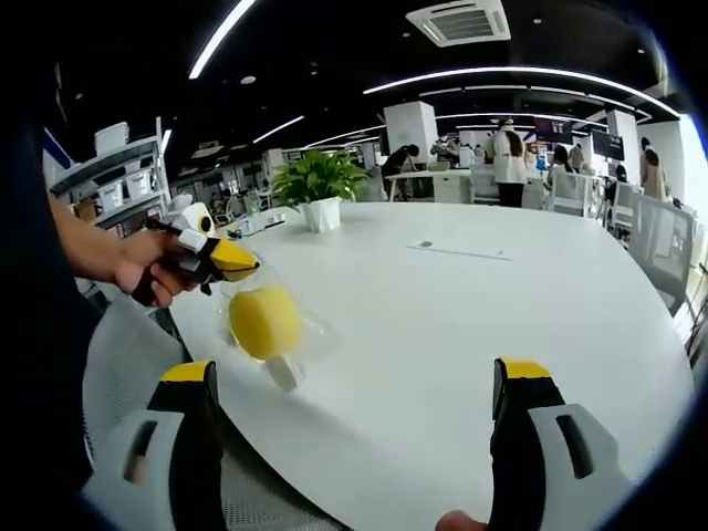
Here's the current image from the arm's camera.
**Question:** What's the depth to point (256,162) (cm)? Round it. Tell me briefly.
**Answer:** 565 cm, roughly.

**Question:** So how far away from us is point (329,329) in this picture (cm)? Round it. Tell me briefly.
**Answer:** Close to 36 cm.

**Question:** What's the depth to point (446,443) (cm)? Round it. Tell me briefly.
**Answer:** Maybe 16 cm.

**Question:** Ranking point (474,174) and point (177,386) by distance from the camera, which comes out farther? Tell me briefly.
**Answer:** Point (474,174), I'd say.

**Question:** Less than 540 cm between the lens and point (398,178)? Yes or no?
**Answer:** Yes

